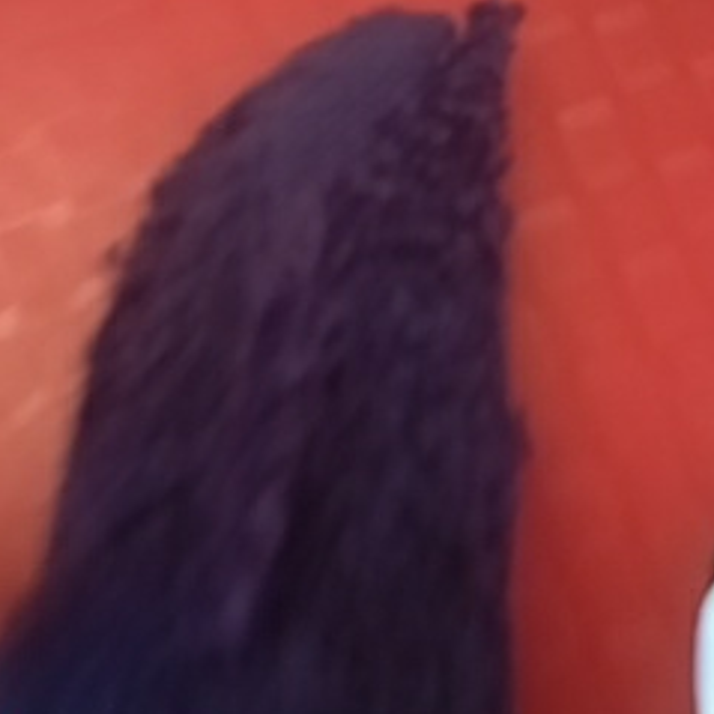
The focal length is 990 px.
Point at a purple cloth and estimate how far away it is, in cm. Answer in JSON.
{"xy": [246, 682], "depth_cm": 8.0}
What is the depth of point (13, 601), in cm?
9.2
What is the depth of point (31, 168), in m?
0.098
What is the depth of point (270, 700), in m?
0.080
